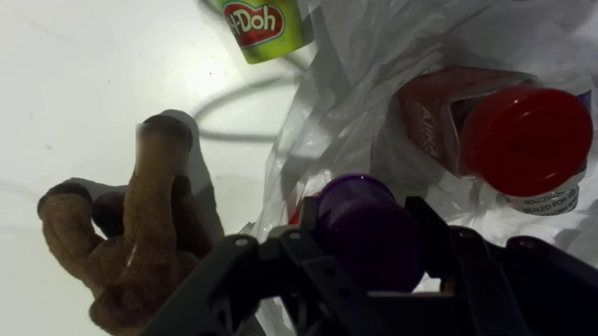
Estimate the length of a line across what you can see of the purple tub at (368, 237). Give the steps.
True size ~ 6.1 cm
Edges: (324, 189), (419, 281)
Size in the image = sqrt((419 - 324)**2 + (281 - 189)**2) = 132 px
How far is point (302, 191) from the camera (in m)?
0.233
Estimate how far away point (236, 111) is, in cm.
23.2
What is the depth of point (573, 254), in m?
0.255
